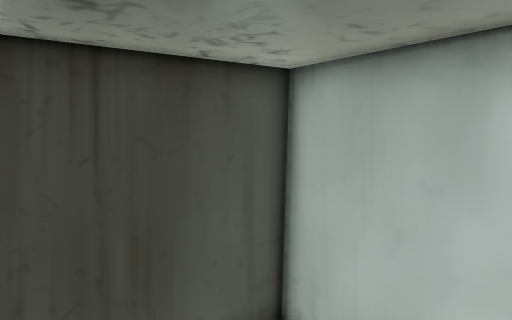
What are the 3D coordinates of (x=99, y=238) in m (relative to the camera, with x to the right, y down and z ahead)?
(-0.173, 0.087, 0.369)

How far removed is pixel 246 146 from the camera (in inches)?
17.74

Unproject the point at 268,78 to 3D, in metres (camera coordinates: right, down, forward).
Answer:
(0.017, -0.111, 0.456)

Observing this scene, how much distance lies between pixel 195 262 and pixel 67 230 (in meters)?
0.156

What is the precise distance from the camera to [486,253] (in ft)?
0.862

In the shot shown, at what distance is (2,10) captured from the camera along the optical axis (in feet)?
0.768

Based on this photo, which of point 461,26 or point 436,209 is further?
point 436,209

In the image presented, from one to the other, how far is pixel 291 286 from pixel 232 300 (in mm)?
89

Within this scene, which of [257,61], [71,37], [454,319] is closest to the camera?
[454,319]

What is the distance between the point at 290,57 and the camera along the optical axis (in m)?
0.386

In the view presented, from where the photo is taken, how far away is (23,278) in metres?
0.337

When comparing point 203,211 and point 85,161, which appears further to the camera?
point 203,211

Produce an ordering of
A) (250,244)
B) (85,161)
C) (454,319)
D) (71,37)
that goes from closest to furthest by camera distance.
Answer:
(454,319) < (71,37) < (85,161) < (250,244)

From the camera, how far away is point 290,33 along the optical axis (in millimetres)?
279

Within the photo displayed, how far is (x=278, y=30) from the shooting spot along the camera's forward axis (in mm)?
270

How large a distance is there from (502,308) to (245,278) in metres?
0.304

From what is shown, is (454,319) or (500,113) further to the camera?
(454,319)

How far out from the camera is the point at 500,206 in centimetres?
25.3

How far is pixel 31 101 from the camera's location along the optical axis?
32.3cm

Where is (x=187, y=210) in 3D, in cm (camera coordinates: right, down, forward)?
(-8.6, 6.3, 41.8)

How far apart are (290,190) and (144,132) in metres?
0.218

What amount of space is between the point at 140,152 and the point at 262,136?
164 millimetres

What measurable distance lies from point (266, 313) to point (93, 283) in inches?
9.97
